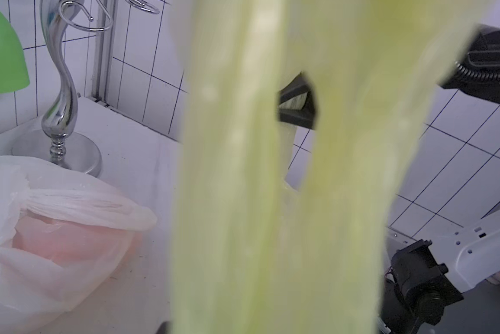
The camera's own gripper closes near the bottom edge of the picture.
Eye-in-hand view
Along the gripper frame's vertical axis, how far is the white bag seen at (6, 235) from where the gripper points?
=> down by 9.9 cm
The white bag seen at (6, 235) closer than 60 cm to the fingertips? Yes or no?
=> yes
